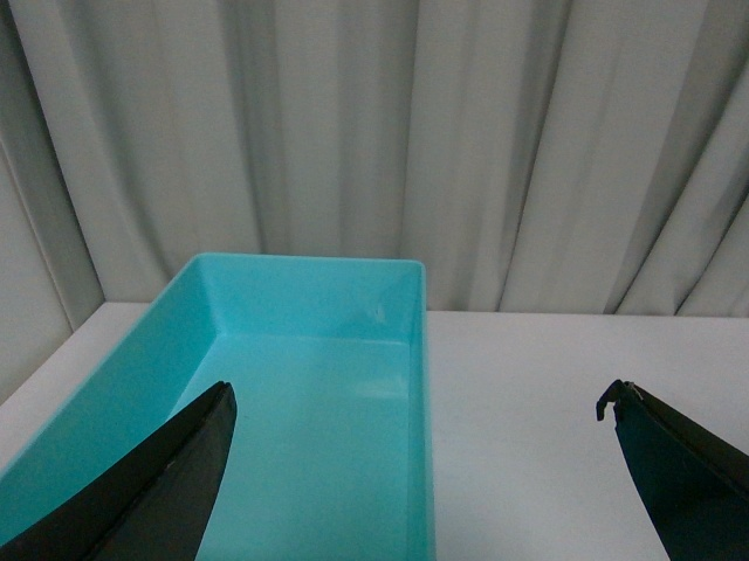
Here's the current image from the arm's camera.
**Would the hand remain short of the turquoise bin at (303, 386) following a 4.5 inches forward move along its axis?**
yes

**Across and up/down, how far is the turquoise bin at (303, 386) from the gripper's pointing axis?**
left: 78 millimetres; down: 248 millimetres

